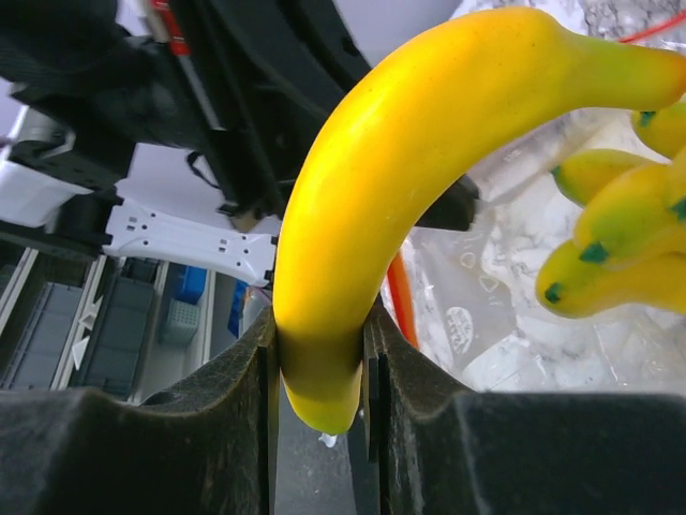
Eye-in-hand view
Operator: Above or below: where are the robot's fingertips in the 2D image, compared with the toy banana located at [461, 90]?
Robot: below
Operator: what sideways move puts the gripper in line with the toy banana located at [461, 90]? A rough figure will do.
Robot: 3 centimeters right
